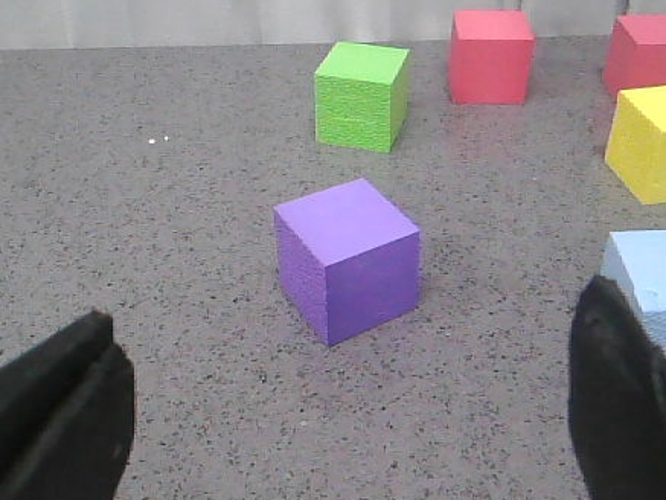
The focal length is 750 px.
(1) Figure out whether the spot at pixel (55,485) or the spot at pixel (450,473) is nearer the camera.
Solution: The spot at pixel (55,485)
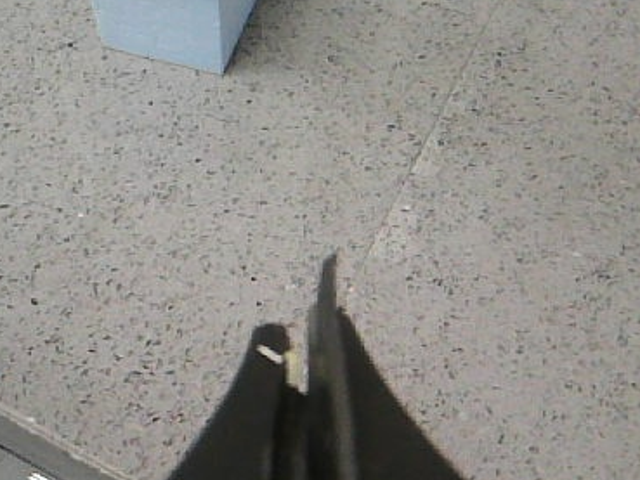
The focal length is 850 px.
(2) Figure out whether the spot at pixel (13,167) or the spot at pixel (342,330) is nearer the camera.
Solution: The spot at pixel (342,330)
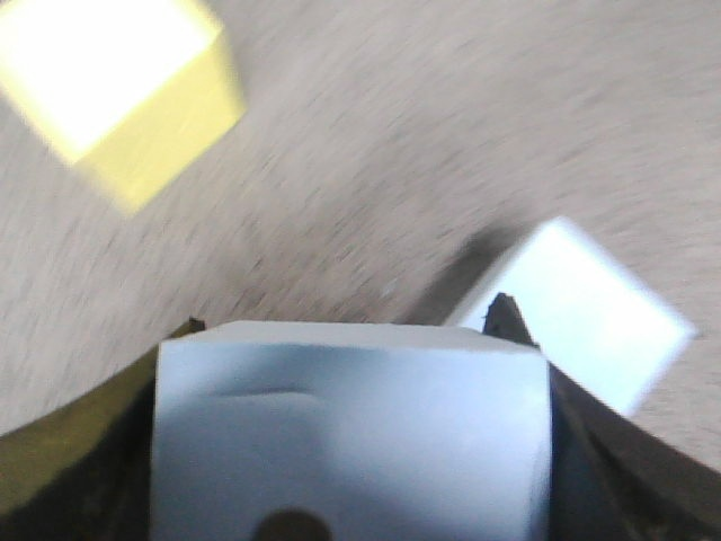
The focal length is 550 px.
(3) Figure out whether the spot at pixel (585,499) or the spot at pixel (561,111) is nearer the camera.
Solution: The spot at pixel (585,499)
